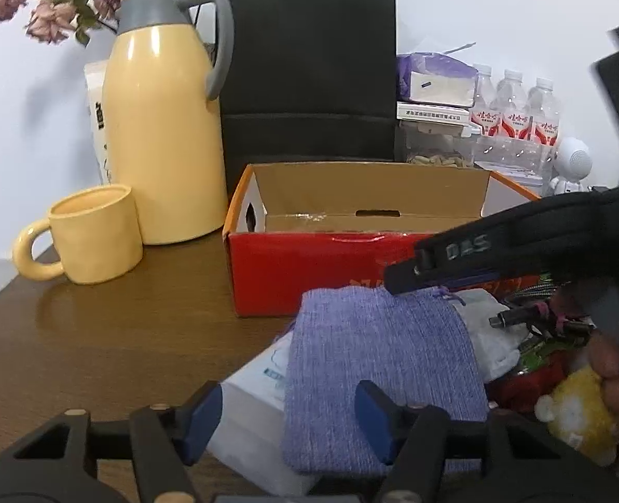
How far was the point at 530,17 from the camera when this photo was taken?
1.674 ft

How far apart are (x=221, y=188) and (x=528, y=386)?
1.256 ft

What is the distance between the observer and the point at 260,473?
156 mm

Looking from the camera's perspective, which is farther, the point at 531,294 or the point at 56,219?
the point at 56,219

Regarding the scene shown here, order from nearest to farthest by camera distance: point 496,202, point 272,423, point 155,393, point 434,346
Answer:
point 272,423 → point 434,346 → point 155,393 → point 496,202

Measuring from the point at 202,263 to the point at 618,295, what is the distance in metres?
0.347

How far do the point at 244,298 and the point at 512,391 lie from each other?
0.197 m

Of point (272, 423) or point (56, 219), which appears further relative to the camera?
point (56, 219)

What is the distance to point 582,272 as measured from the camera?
0.125 meters

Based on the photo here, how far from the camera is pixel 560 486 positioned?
0.051m

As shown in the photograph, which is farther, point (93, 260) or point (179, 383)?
point (93, 260)

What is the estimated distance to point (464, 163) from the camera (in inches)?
20.37

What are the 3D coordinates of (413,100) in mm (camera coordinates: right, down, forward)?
(138, -201, 474)

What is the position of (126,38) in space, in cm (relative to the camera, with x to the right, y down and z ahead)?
(-19.2, -23.8, 34.1)

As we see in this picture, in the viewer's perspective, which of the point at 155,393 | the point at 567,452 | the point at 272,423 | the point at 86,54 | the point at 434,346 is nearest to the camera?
the point at 567,452

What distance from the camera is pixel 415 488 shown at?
0.194 ft

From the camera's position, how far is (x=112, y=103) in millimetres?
357

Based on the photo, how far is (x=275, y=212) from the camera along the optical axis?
1.616 ft

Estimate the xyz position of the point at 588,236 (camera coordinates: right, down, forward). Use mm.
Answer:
(97, -8, 110)

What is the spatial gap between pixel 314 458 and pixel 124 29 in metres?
0.440

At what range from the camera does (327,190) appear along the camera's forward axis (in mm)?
489

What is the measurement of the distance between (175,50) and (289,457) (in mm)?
391

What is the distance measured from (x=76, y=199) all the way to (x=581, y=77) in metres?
0.838
